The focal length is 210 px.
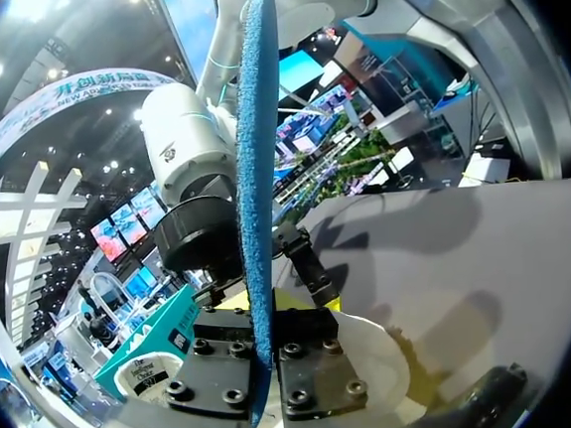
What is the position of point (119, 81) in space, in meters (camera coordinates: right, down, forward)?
(-3.164, -2.567, 2.475)

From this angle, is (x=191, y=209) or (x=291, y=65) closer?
(x=191, y=209)

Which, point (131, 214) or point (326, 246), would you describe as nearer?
point (326, 246)

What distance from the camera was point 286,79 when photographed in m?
2.180

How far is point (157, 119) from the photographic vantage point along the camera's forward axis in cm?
20.0

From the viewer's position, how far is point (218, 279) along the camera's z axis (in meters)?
0.189

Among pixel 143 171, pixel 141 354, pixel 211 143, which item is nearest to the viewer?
pixel 211 143

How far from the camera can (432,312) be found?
0.157m

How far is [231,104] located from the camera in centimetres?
52.3

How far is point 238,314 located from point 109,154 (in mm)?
6077

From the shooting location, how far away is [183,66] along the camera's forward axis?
148.34 inches

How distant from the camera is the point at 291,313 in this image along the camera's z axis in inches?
3.27

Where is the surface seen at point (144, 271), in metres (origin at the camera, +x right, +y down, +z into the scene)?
(-3.804, 1.587, 4.627)

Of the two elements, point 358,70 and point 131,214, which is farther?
point 131,214

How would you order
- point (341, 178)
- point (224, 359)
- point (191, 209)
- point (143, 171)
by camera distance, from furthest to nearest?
point (143, 171)
point (341, 178)
point (191, 209)
point (224, 359)

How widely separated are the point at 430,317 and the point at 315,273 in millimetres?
133

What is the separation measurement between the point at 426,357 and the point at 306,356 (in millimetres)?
152

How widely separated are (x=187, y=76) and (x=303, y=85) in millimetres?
3676

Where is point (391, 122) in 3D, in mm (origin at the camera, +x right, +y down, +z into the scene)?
(2052, -1729, 3382)

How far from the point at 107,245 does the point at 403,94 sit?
7.463m

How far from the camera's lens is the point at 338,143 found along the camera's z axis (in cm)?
248.7

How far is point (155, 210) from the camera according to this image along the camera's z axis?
5.589 meters

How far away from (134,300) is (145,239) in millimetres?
1960
